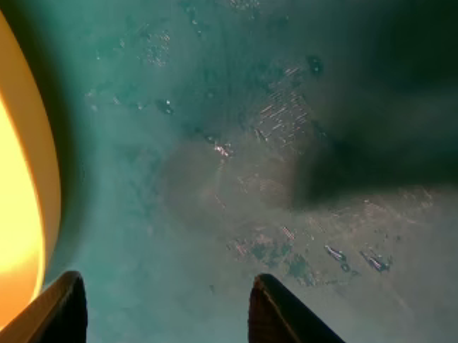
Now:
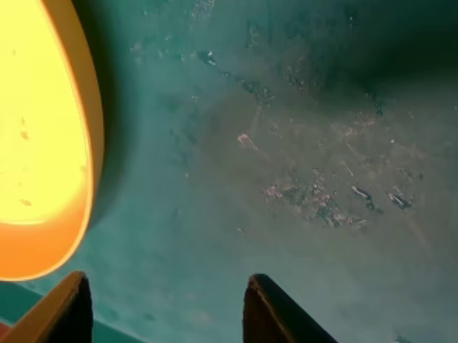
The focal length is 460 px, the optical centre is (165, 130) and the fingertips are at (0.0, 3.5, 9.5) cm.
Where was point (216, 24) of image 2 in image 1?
[172, 71]
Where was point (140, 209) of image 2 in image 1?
[105, 261]
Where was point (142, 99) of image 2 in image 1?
[98, 148]
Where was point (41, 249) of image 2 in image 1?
[1, 301]
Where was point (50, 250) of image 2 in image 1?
[8, 303]
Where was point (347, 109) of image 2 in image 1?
[314, 165]
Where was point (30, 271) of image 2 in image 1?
out of view
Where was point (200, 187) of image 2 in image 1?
[164, 240]
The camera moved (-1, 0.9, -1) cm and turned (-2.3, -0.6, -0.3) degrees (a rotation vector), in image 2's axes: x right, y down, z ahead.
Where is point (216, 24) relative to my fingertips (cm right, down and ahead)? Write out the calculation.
Same point in image 1: (172, 71)
Lens distortion: small
With the camera's turn undone = (172, 71) rotated by (2.3, 0.6, 0.3) degrees = (177, 52)
Parallax in x = 177 - 216 = -39 px
Pixels from centre = 177 - 165 = 12 px
Depth = (focal length × move right - pixels from centre × move ahead) / parallax = (460 × (-1) - 12 × (-1)) / (-39) = (-460 - (-12)) / (-39) = -448 / (-39) = 11.5 cm
Right of the camera = (x - centre x) × depth / focal length = (216 - 165) × 11.5 / 460 = 1.3 cm
Down from the camera = (y - centre y) × depth / focal length = (24 - 130) × 11.5 / 460 = -2.6 cm
From the fingertips = (right, down, depth) - fingertips = (1.3, -2.6, 11.5) - (0.0, 3.5, 9.5) = (1.3, -6.1, 2.0) cm
Between the fingers? no
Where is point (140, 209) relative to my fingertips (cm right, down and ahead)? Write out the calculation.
Same point in image 1: (105, 261)
Lens distortion: small
With the camera's turn undone = (105, 261) rotated by (2.3, 0.6, 0.3) degrees = (110, 241)
Parallax in y = 241 - 209 = 32 px
Pixels from centre = 241 - 130 = 111 px
Depth = (focal length × move down - pixels from centre × move ahead) / parallax = (460 × 0.9 - 111 × (-1)) / 32 = (414 - (-111)) / 32 = 525 / 32 = 16.4 cm
Right of the camera = (x - centre x) × depth / focal length = (140 - 165) × 16.4 / 460 = -0.9 cm
Down from the camera = (y - centre y) × depth / focal length = (209 - 130) × 16.4 / 460 = 2.8 cm
From the fingertips = (right, down, depth) - fingertips = (-0.9, 2.8, 16.4) - (0.0, 3.5, 9.5) = (-0.9, -0.7, 6.9) cm
Between the fingers? no
